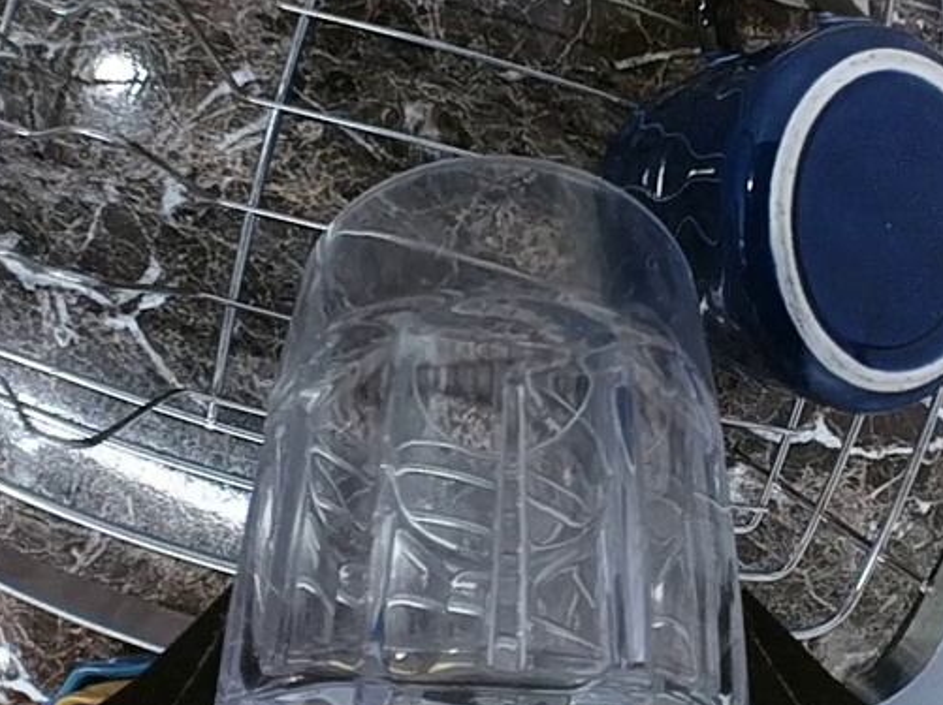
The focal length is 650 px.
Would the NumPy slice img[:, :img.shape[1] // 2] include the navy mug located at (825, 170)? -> no
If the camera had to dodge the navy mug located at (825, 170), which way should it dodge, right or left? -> left
